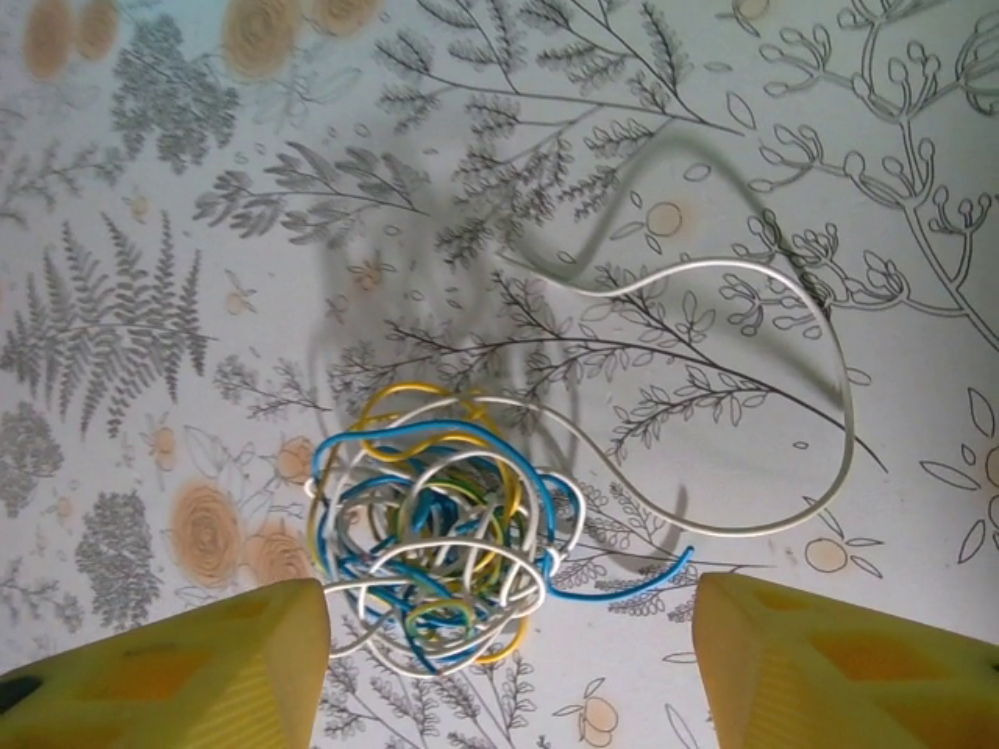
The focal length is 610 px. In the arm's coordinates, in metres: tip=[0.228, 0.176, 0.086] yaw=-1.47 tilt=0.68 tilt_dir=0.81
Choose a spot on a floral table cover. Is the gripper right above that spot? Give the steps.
Floral table cover: pixel (188, 312)
Where the gripper would land: (641, 523)
Offset right in the image ~ -0.178 m
Offset up in the image ~ 0.071 m
Image right, in the arm's axes = (cos(yaw), sin(yaw)) = (cos(-1.47), sin(-1.47)) = (0.101, -0.995)
Image up, in the arm's axes = (-sin(yaw), cos(yaw)) = (0.995, 0.101)
Move = offset right * image right + offset up * image up = -0.178 * (0.101, -0.995) + 0.071 * (0.995, 0.101) = (0.053, 0.184) m
Goal = tip + move = (0.228, 0.176) + (0.053, 0.184) = (0.281, 0.360) m
Distance to move = sqrt(0.053**2 + 0.184**2) = 0.191 m
Lined up (within 0.02 m)? 0.191 >= 0.02, so no
